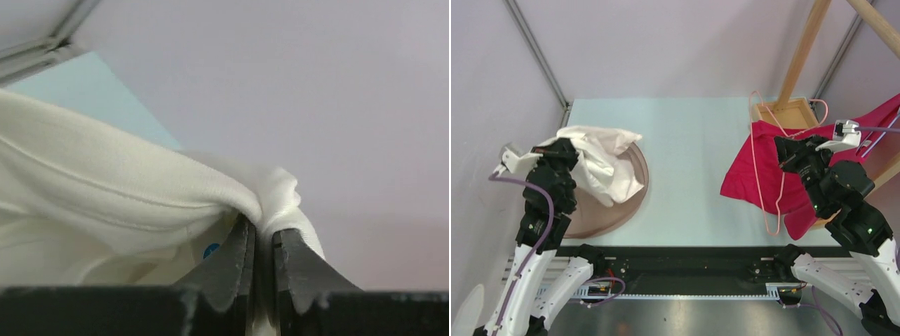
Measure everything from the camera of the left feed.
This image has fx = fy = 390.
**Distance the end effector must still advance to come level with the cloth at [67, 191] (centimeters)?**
Around 0.8 cm forward.

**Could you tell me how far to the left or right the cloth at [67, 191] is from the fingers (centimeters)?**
Just about 7.5 cm to the left.

